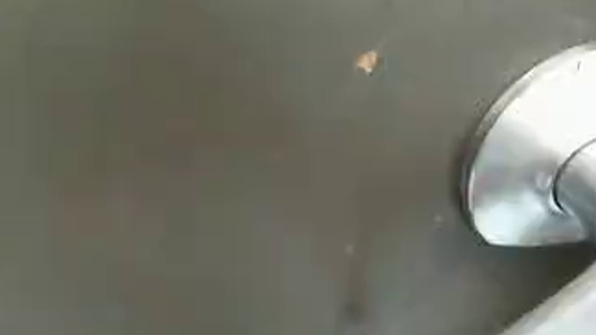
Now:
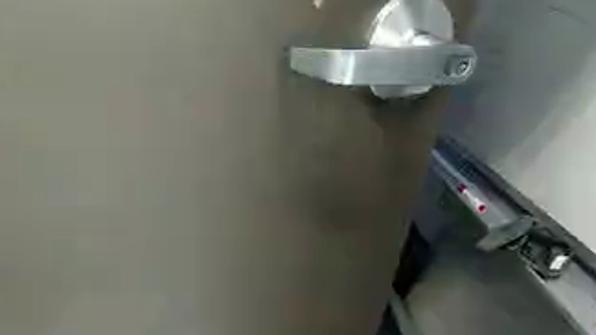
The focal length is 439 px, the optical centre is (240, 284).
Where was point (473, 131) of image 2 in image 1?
hidden
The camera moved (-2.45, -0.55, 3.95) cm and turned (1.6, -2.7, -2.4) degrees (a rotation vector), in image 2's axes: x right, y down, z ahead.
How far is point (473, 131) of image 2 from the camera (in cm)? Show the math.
Same point in image 1: hidden, so can't triangulate
Estimated depth ≈ 105.7 cm
